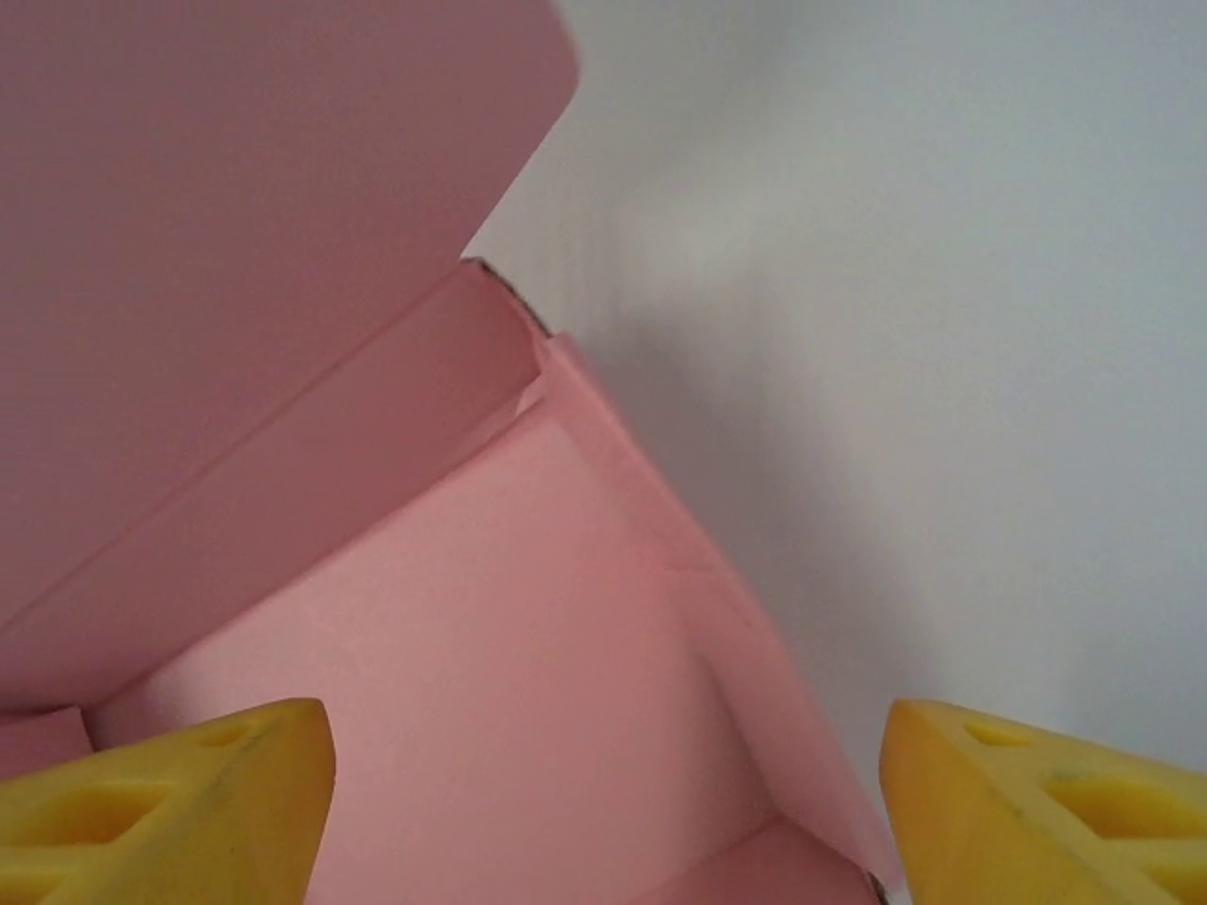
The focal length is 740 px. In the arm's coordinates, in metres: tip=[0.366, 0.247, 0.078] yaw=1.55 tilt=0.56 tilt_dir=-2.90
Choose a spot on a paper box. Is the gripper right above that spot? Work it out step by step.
Paper box: at (525, 668)
Spot straight below the gripper: (661, 643)
Gap right in the picture ≈ -0.030 m
Gap up in the picture ≈ -0.007 m
Picture right, in the arm's axes = (cos(yaw), sin(yaw)) = (cos(1.55), sin(1.55)) = (0.021, 1.000)
Picture up, in the arm's axes = (-sin(yaw), cos(yaw)) = (-1.000, 0.021)
Move = gap right * picture right + gap up * picture up = -0.030 * (0.021, 1.000) + (-0.007) * (-1.000, 0.021) = (0.006, -0.030) m
New position = tip + move = (0.366, 0.247) + (0.006, -0.030) = (0.372, 0.217) m
Distance to move = sqrt(0.006^2 + (-0.030)^2) = 0.031 m
Lined up (within 0.02 m)? 0.031 >= 0.02, so no
